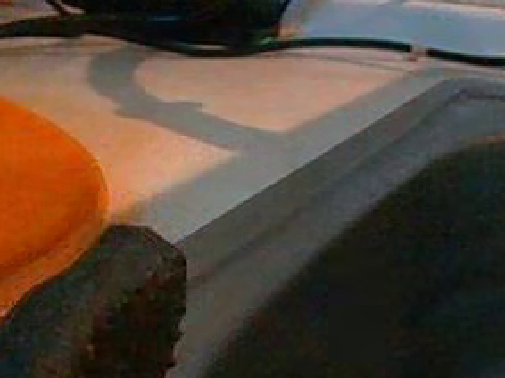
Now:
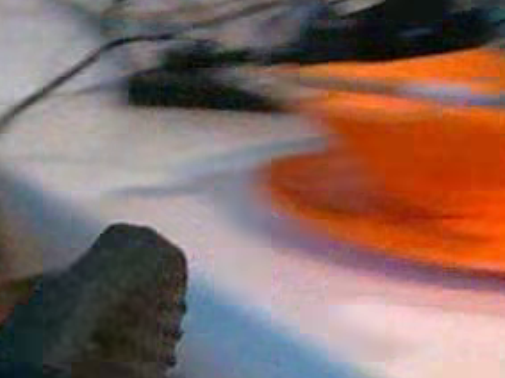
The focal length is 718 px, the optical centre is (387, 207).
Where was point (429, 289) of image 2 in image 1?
out of view
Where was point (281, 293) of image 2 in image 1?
out of view
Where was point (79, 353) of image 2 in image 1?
on the gripper
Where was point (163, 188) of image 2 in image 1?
out of view
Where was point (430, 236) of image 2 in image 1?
out of view
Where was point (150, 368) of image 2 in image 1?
on the gripper
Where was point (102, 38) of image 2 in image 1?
out of view
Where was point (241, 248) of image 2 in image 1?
out of view
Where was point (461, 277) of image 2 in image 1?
out of view
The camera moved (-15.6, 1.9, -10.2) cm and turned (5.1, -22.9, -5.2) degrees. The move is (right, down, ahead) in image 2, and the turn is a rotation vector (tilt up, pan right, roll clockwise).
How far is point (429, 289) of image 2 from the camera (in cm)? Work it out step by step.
Match in image 1: out of view, so can't triangulate
Depth by eye ≈ 26.8 cm
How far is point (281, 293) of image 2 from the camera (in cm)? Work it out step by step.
Match in image 1: out of view, so can't triangulate
Depth by eye ≈ 26.8 cm
